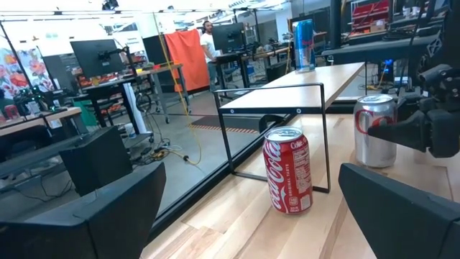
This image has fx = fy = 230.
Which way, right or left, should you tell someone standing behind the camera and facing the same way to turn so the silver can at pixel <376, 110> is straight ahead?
Right.
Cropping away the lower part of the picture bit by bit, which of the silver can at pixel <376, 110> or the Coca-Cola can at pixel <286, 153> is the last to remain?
The silver can.
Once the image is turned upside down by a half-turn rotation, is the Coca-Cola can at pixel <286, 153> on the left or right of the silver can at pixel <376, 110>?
Right.
